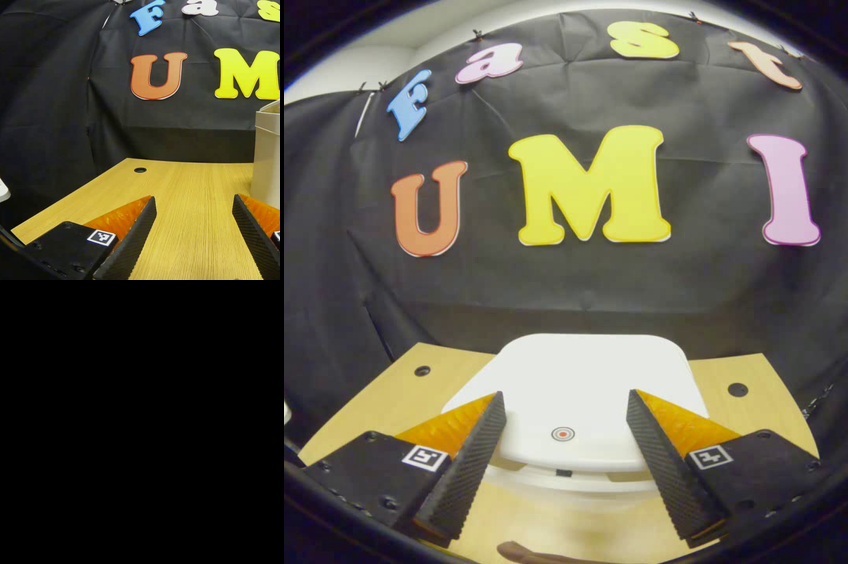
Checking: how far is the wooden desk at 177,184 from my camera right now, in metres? 0.503
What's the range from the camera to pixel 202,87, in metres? 0.641
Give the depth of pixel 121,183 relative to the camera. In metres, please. 0.546
